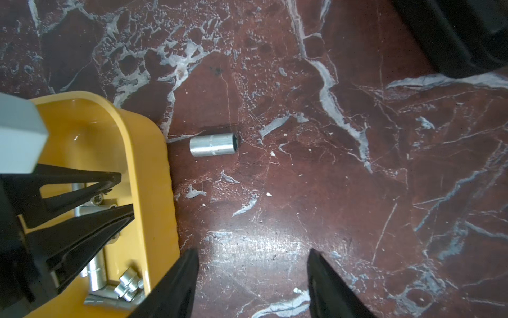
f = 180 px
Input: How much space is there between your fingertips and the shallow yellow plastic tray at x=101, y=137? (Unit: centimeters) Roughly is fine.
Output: The distance separating the shallow yellow plastic tray at x=101, y=137 from the fingertips is 23 cm.
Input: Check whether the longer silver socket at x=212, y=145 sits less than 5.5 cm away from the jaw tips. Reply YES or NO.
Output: NO.
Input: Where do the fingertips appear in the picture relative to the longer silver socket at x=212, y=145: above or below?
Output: In the picture, the fingertips are below the longer silver socket at x=212, y=145.
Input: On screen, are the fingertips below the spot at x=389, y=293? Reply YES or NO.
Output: NO.
